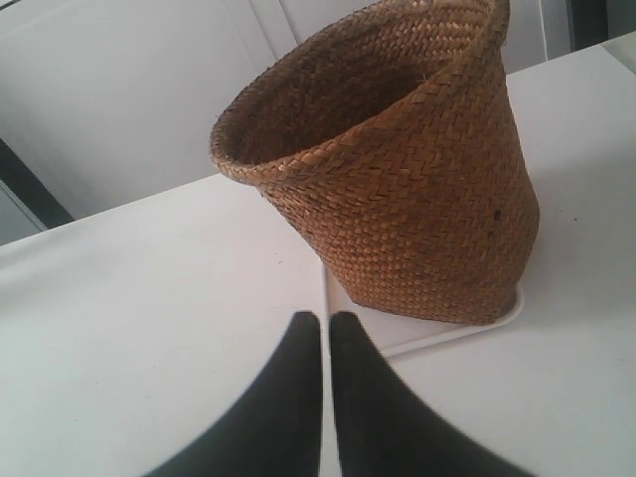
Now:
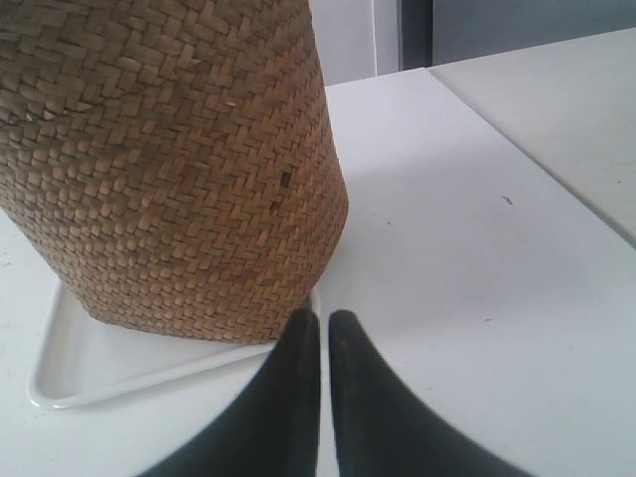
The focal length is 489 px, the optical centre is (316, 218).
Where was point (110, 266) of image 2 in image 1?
[381, 278]
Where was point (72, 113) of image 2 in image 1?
[371, 201]
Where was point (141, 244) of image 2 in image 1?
[404, 266]
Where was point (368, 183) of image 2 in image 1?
[554, 181]
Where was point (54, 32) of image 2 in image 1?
[367, 165]
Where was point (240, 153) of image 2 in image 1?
[467, 206]
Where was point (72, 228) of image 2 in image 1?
[360, 257]
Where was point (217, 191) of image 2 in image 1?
[453, 232]
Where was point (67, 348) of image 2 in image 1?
hidden
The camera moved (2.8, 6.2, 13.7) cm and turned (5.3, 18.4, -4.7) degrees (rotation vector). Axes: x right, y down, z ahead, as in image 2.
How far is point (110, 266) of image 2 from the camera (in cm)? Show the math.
In image 1: (381, 278)
Lens distortion: small
Corrected for the turn = (381, 278) rotated by (-5.3, -18.4, 4.7) degrees = (215, 325)
Disparity in x = 215 - 110 = 105 px
Pixels from centre = 215 - 316 = -101 px
Depth = (focal length × move right - pixels from centre × move ahead) / disparity = (489 × 2.8 - (-101) × 13.7) / 105 = (1369.2 - (-1383.7)) / 105 = 2752.9 / 105 = 26.2 cm
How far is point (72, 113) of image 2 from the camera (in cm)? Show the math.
In image 1: (371, 201)
Lens distortion: small
Corrected for the turn = (371, 201) rotated by (-5.3, -18.4, 4.7) degrees = (212, 245)
Disparity in x = 212 - 72 = 140 px
Pixels from centre = 212 - 316 = -104 px
Depth = (focal length × move right - pixels from centre × move ahead) / disparity = (489 × 2.8 - (-104) × 13.7) / 140 = (1369.2 - (-1424.8)) / 140 = 2794 / 140 = 20.0 cm
